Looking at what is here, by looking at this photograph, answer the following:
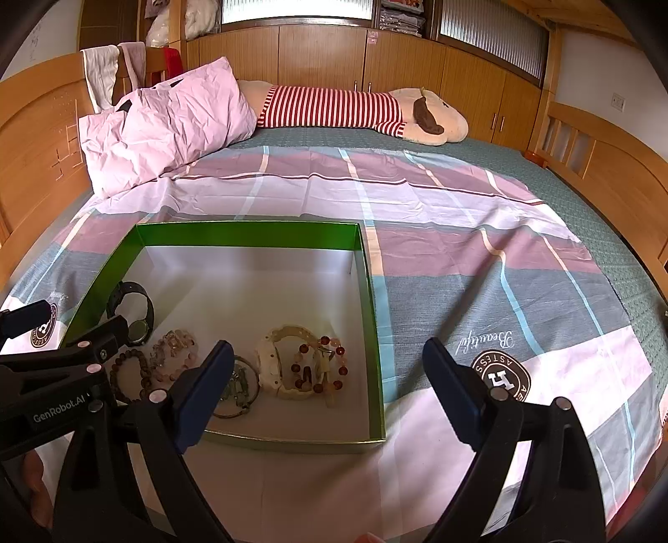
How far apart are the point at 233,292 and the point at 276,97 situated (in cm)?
83.6

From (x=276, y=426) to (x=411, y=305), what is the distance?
188 mm

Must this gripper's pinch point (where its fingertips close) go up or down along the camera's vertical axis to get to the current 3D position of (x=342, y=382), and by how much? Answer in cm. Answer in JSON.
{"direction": "down", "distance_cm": 5.9}

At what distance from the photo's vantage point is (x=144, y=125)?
43.8cm

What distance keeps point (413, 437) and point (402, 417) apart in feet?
0.069

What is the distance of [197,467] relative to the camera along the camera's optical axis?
0.142 metres

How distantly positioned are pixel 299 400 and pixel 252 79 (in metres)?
1.240

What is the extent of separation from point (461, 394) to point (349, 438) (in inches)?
5.74

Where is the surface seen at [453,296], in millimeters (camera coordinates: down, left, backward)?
(29, -152, -290)

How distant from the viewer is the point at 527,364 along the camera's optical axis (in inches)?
8.44

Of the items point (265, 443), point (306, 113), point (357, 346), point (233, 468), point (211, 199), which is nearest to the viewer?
point (265, 443)

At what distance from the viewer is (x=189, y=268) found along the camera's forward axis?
11.65 inches

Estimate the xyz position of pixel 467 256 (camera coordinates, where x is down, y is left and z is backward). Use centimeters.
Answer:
(-2.4, -20.4, -34.4)

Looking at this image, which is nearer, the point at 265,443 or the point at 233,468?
the point at 265,443

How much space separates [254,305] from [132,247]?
17.4cm

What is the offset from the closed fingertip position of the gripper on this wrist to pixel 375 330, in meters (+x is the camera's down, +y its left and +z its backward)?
(0.003, -0.030, -0.041)

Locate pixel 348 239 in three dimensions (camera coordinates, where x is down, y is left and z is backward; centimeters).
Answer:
(-3.5, -2.0, -27.2)

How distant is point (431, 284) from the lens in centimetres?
30.2

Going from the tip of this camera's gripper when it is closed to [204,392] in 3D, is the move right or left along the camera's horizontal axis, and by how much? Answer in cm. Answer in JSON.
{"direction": "left", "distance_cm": 4.4}

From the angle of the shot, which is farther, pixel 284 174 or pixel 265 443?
pixel 284 174

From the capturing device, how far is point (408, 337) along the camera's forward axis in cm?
24.9

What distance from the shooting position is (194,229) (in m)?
0.257

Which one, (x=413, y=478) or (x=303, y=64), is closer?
(x=413, y=478)

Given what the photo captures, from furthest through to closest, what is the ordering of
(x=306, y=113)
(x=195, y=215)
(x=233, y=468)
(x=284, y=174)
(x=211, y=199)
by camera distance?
(x=306, y=113), (x=284, y=174), (x=211, y=199), (x=195, y=215), (x=233, y=468)

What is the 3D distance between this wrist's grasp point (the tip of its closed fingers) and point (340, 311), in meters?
0.138

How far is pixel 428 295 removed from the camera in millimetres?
290

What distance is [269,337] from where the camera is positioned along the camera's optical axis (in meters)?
0.199
